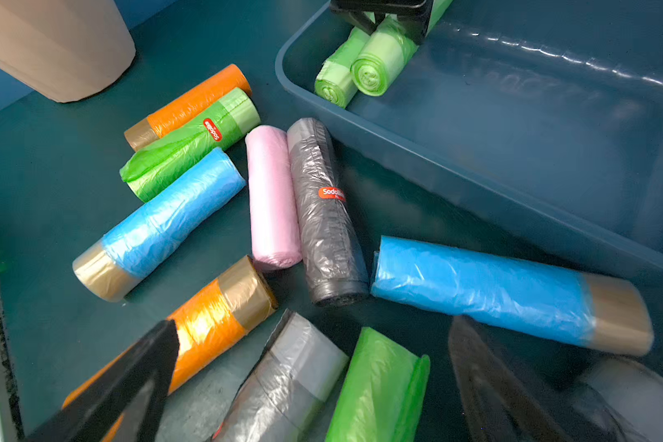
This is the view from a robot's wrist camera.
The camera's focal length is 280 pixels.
<question>If you convert top-origin pixel y to y-up coordinates using y' = height - y, which has the smaller y', the lime roll located at x=378, y=383 or the blue roll located at x=484, y=288?</question>
<answer>the lime roll</answer>
<question>Imagine looking back at the camera from the far side of the scene. Would the grey roll located at x=287, y=383 be on your left or right compared to the blue roll located at x=484, y=288?</question>
<answer>right</answer>
<question>If I put my fingers on the left side of the grey roll located at x=287, y=383, from the camera's view, are they between the grey roll located at x=287, y=383 and the blue roll located at x=484, y=288?</question>
<answer>no</answer>
<question>To move the orange roll located at x=214, y=320 away from the middle of the image, do I slide it left or right?</question>
<answer>left</answer>
